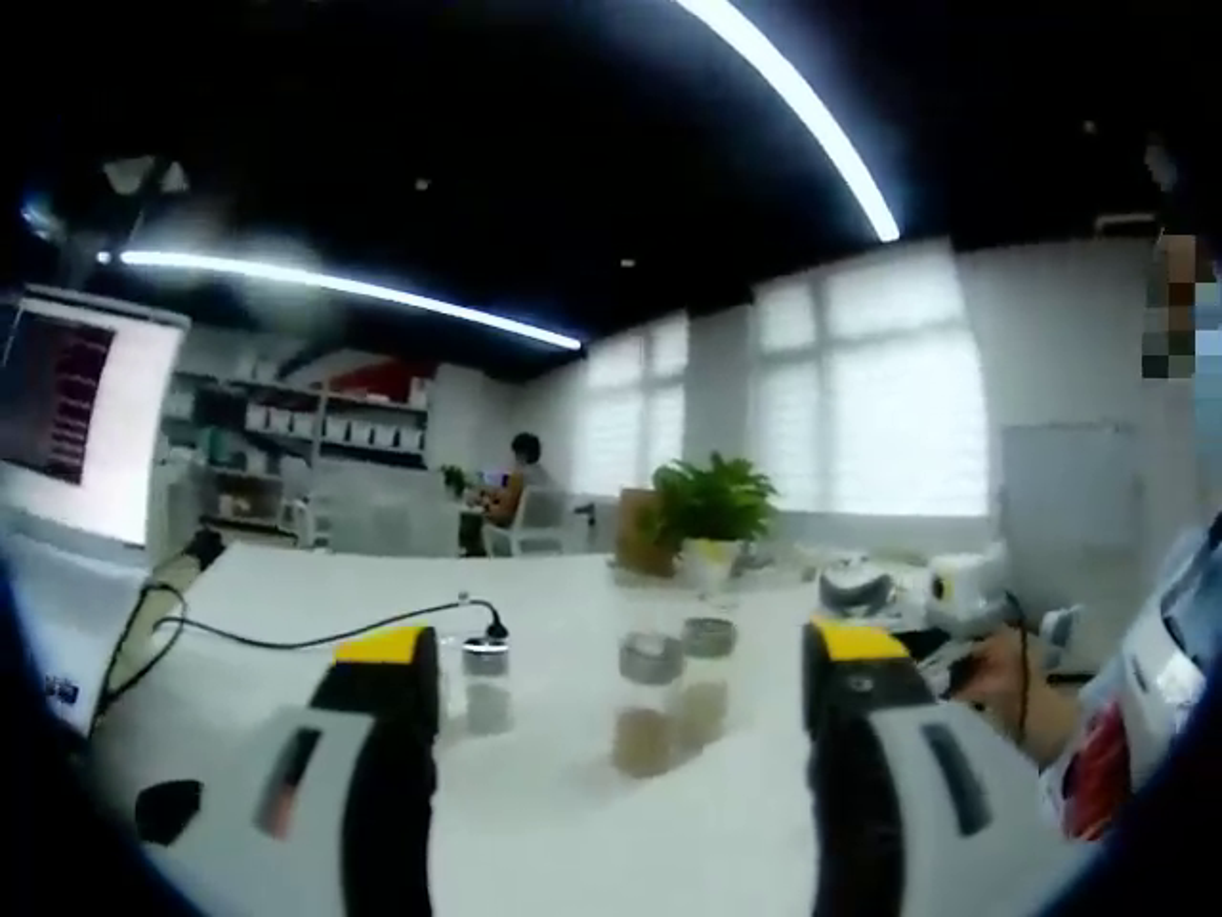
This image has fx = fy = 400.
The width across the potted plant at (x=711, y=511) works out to 31 centimetres.
